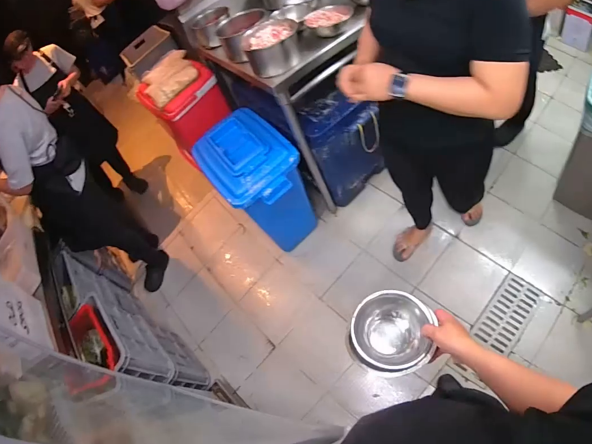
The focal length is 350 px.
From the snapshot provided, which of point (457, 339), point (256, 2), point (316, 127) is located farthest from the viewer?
point (256, 2)

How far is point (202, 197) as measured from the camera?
2.234m

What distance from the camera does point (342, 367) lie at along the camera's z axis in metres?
1.419

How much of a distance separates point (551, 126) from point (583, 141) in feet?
2.375

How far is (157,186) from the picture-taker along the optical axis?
96.47 inches

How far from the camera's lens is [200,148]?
144.2cm

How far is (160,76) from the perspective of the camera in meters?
1.498

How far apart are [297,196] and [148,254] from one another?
113.8cm

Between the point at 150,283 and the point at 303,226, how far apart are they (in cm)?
101.1

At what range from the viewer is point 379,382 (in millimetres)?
1321

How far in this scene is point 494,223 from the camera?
1.530 m

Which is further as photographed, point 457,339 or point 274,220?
point 274,220

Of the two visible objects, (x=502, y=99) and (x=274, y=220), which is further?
(x=274, y=220)

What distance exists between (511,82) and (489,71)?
1.97 inches

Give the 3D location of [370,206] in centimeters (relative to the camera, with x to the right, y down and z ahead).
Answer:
(37.7, -7.8, 174.6)

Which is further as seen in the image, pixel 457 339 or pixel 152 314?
pixel 152 314

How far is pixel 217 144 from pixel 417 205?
2.792 ft

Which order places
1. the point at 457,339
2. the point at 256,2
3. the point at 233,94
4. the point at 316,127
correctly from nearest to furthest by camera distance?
the point at 457,339, the point at 316,127, the point at 256,2, the point at 233,94

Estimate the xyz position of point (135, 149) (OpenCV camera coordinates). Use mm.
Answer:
(-1388, -554, 2674)

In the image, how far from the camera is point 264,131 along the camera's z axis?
132.9cm

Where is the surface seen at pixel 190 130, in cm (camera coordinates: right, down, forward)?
(-57.6, -45.5, 173.7)

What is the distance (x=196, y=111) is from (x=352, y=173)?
820mm

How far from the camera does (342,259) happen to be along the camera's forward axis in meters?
1.653
